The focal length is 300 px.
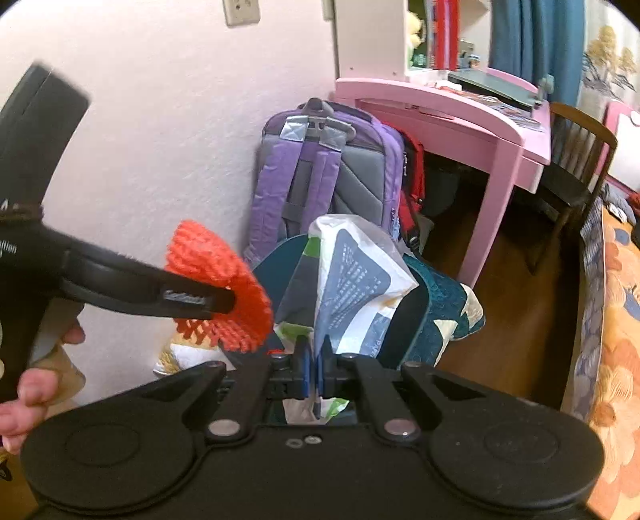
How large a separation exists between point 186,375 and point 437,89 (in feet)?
2.254

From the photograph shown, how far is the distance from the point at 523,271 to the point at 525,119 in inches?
32.18

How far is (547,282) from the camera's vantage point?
109.1 cm

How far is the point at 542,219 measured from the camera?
1.377 metres

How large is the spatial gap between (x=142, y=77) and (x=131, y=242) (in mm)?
302

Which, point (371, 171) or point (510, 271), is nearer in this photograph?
point (371, 171)

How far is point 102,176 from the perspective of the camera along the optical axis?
38.2 cm

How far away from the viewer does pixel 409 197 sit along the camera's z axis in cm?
67.7

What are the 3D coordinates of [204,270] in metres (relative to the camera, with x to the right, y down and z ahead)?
(-0.067, -0.002, 0.172)

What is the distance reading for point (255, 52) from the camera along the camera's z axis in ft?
1.561

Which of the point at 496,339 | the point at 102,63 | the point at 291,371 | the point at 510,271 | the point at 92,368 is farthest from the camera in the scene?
the point at 510,271

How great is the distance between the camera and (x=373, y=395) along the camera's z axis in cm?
7.2

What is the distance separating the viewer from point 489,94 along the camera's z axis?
0.773 metres

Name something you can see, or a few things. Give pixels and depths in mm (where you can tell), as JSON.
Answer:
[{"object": "red net", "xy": [224, 280]}, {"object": "wood floor", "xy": [516, 288], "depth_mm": 1096}, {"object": "wooden chair", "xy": [576, 160]}, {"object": "bin", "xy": [416, 316]}]

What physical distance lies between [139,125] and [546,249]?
58.13 inches

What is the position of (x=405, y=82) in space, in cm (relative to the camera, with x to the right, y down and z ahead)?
(21.1, -44.6, 56.8)

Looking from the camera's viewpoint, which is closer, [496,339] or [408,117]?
[408,117]

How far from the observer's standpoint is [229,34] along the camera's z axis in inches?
16.24
